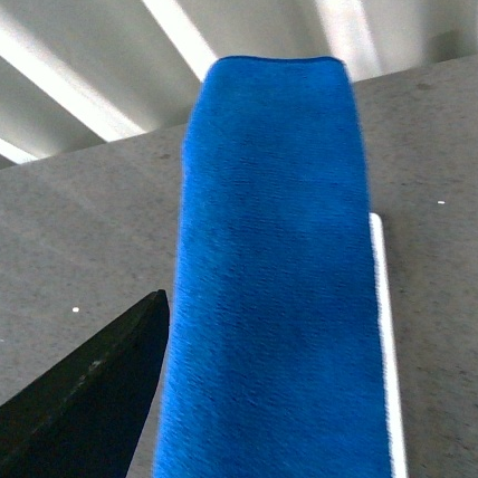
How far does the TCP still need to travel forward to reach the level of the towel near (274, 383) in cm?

5.4 centimetres

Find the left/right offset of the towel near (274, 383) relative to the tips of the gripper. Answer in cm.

2.1 centimetres left

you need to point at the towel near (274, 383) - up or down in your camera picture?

down

